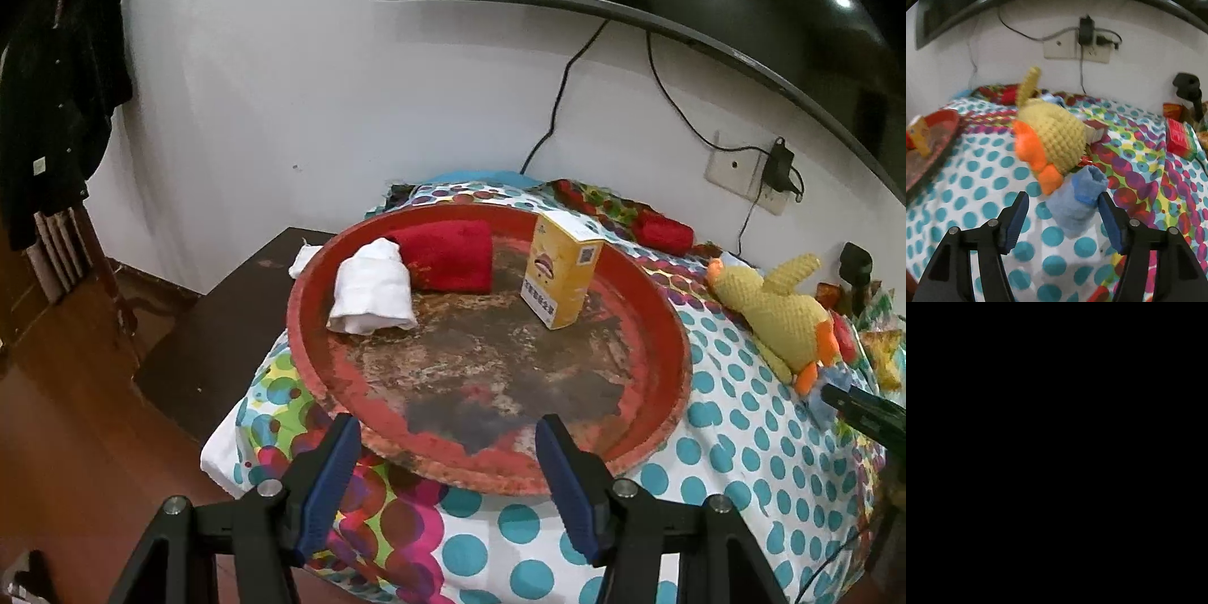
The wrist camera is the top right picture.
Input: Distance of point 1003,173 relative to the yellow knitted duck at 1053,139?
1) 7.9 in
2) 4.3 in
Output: 2
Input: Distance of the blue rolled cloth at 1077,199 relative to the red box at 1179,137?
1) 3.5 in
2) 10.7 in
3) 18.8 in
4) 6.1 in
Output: 2
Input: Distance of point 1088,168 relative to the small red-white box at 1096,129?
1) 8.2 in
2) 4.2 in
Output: 2
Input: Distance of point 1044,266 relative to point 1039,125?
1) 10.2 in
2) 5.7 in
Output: 2
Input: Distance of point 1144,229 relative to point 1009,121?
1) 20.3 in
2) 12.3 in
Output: 2
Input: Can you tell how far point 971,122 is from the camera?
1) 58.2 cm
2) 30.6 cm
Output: 2
